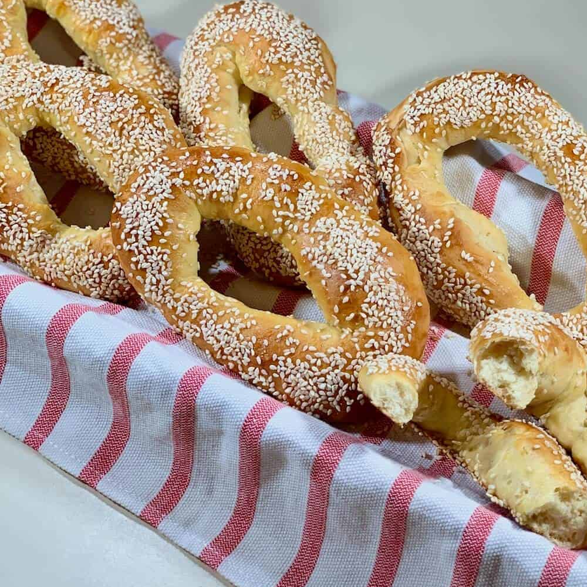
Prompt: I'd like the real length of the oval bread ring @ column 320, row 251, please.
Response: Approximately 0.135 m

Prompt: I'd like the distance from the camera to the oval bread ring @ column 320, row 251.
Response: Approximately 0.567 m

